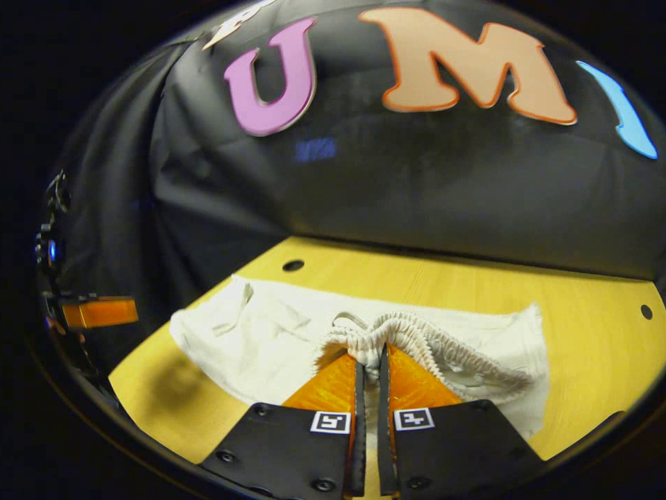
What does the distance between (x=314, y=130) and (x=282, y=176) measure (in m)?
0.17

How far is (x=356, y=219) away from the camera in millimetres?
520

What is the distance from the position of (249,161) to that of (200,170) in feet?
0.88

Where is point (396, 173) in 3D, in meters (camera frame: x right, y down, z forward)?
(0.122, -0.175, 0.406)

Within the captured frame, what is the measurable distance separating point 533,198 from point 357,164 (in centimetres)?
36.5

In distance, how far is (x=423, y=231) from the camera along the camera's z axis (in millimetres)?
457

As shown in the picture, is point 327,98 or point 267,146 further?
point 267,146

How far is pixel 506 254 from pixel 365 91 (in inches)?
19.06

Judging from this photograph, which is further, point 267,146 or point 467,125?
point 267,146

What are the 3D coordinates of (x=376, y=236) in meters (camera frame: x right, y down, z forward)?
(0.104, -0.037, 0.525)

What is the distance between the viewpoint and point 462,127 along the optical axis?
0.913 ft

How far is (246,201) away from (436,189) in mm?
559

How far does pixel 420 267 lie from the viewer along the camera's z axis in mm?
442

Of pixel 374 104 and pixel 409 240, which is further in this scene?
pixel 409 240

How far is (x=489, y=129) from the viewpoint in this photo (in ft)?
0.83

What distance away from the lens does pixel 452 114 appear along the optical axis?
272mm

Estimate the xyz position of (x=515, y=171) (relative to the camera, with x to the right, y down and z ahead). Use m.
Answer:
(0.314, -0.166, 0.269)

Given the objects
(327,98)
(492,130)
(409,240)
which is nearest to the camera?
(492,130)

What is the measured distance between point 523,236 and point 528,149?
20.5 centimetres

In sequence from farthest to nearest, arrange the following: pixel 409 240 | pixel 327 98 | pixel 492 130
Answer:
pixel 409 240 → pixel 327 98 → pixel 492 130

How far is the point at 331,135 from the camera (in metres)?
0.41

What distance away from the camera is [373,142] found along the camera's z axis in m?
0.39

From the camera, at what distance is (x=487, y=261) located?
16.07 inches
